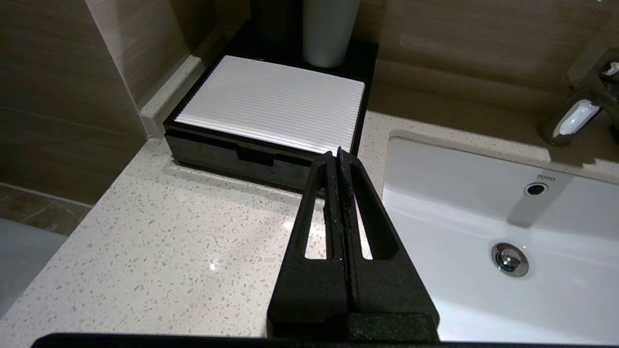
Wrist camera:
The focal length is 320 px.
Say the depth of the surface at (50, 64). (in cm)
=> It's 35.0 cm away.
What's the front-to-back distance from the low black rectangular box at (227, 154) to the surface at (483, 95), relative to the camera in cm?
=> The gap is 15.0 cm.
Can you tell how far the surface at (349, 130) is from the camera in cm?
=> 35.4 cm from the camera.
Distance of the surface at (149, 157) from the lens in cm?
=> About 39.3 cm.
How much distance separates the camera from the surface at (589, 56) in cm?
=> 43.3 cm, roughly.
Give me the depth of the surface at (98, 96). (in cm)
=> It's about 37.2 cm away.
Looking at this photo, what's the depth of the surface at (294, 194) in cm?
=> 37.4 cm.
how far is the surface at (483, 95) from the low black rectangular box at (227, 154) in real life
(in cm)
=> approx 41.0 cm
